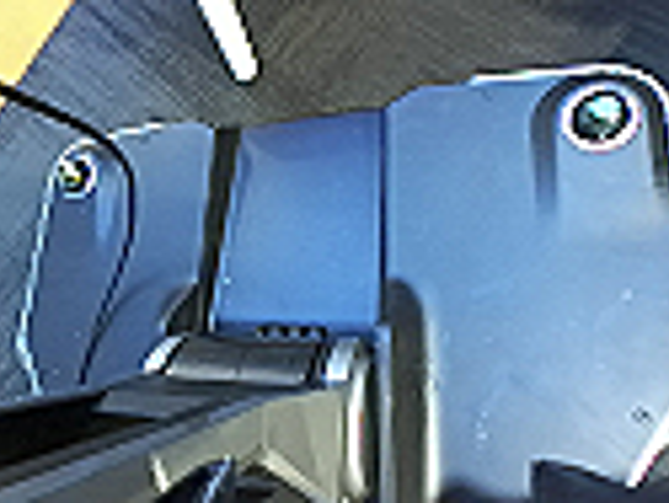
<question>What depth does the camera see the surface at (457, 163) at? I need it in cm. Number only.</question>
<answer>40.7</answer>
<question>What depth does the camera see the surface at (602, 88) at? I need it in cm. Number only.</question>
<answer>38.8</answer>
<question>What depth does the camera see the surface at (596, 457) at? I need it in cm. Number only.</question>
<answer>33.4</answer>
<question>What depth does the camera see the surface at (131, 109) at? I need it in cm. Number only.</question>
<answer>83.6</answer>
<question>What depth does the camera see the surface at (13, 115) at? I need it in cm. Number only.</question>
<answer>93.0</answer>
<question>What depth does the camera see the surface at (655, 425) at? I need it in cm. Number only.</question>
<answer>32.9</answer>
